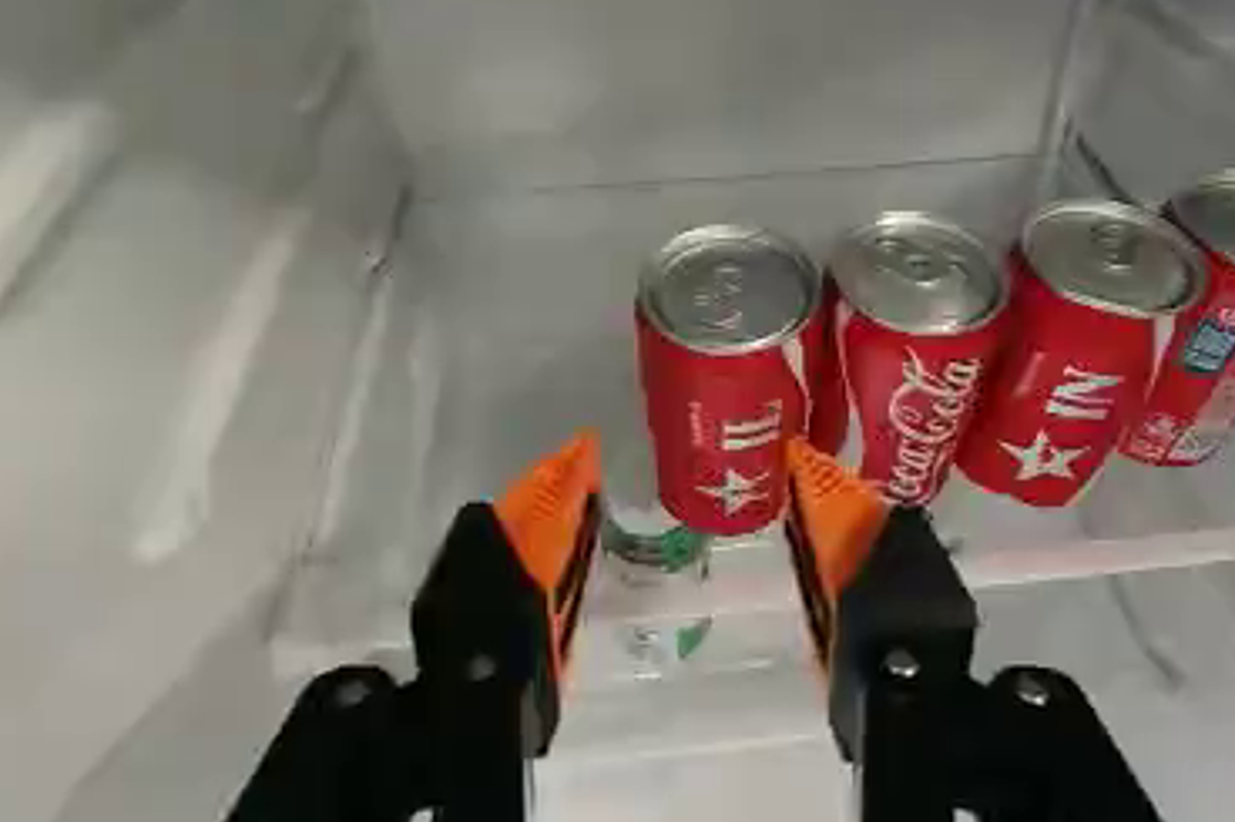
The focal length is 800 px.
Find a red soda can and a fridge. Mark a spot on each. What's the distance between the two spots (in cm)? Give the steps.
Red soda can: at (723, 290), depth ≈ 23.6 cm
Fridge: at (172, 55), depth ≈ 23.1 cm
Offset across the image ≈ 17.3 cm
Depth offset = 23.6 - 23.1 = 0.5 cm
Total distance = √(offset across the image² + depth offset²) = √(17.3² + 0.5²) = 17.3 cm
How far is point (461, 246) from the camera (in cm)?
47.5
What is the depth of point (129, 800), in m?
0.19
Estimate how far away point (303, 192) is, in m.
0.32
